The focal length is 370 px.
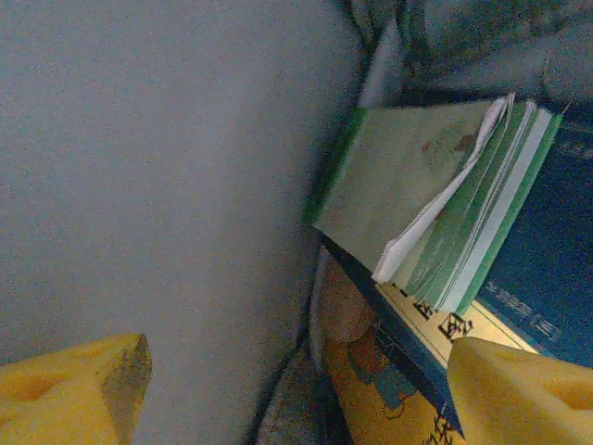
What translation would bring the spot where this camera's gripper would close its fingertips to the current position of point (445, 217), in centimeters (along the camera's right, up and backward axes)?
(5.7, 3.6, -4.6)

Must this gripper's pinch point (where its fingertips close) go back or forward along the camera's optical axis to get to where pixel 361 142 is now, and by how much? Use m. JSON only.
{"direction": "forward", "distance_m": 0.117}

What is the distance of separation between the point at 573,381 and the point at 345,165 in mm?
167

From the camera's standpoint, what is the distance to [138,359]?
8.9 cm

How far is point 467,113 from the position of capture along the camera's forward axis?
5.59 inches

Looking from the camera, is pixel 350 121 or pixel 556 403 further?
pixel 350 121

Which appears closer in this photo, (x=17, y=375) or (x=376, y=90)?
(x=17, y=375)

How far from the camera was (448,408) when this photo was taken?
0.161 metres

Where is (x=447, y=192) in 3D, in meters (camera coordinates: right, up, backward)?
(0.058, 0.012, -0.139)

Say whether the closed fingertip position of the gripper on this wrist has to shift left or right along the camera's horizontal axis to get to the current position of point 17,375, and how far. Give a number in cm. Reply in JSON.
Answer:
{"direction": "left", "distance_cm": 5.6}

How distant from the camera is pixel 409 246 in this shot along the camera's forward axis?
0.149m

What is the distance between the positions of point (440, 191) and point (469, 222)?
1.8 centimetres

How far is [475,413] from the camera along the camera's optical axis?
81 millimetres

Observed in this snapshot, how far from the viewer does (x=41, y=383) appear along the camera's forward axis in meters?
0.073

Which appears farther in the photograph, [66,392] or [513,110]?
[513,110]

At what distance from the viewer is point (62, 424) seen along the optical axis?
0.062 m

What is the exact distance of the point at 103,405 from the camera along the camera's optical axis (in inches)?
2.92

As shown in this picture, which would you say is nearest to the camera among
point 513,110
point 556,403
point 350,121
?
point 556,403

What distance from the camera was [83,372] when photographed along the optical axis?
70 mm

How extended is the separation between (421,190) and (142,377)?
0.125m

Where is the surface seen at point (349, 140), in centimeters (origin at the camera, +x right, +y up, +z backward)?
(3.4, 5.0, -22.4)

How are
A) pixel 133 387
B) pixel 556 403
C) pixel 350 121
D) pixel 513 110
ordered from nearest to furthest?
1. pixel 556 403
2. pixel 133 387
3. pixel 513 110
4. pixel 350 121

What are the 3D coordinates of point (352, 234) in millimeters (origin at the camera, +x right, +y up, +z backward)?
(30, -6, -192)

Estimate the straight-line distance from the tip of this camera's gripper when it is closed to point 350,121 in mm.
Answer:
170

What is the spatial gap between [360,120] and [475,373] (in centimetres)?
16.7
